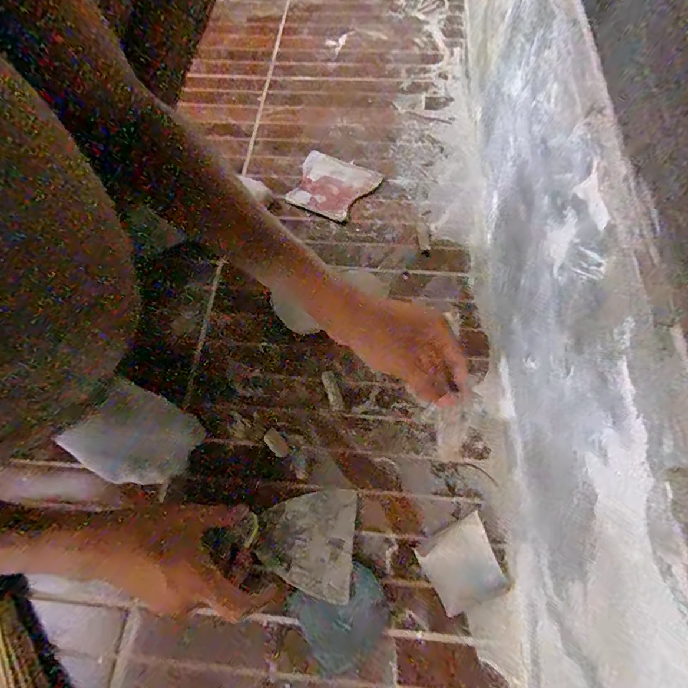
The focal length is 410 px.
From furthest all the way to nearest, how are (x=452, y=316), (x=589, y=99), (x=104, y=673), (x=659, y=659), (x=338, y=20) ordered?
(x=338, y=20), (x=452, y=316), (x=104, y=673), (x=589, y=99), (x=659, y=659)

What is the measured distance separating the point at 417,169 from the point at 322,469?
0.438 m

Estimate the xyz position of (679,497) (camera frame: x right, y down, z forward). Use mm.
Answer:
(160, 73, 195)

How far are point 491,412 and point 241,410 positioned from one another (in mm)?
273

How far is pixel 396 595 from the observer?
0.379 m

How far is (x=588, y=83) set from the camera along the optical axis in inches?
11.81

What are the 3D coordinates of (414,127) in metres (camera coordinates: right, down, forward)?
(0.110, -0.336, 0.634)

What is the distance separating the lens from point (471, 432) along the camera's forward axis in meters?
0.438

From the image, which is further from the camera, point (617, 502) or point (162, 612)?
point (162, 612)

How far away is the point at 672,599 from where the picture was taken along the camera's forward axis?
0.630ft

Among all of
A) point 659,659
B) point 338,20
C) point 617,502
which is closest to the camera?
point 659,659

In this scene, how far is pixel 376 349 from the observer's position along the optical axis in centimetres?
48.4

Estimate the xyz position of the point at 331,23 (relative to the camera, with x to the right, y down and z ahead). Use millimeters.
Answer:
(-23, -610, 778)

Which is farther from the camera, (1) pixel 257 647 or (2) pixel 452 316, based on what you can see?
(2) pixel 452 316

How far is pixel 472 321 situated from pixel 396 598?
1.001 feet

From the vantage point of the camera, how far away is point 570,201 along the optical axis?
31.0 centimetres

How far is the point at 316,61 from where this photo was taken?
732 mm

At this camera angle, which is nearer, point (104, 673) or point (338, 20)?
point (104, 673)

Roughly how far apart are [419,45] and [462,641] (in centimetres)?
87.1

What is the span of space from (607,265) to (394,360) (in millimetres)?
255

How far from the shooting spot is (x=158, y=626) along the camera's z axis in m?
0.374

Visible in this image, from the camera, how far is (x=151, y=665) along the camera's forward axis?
14.29 inches

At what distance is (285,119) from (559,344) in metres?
0.559
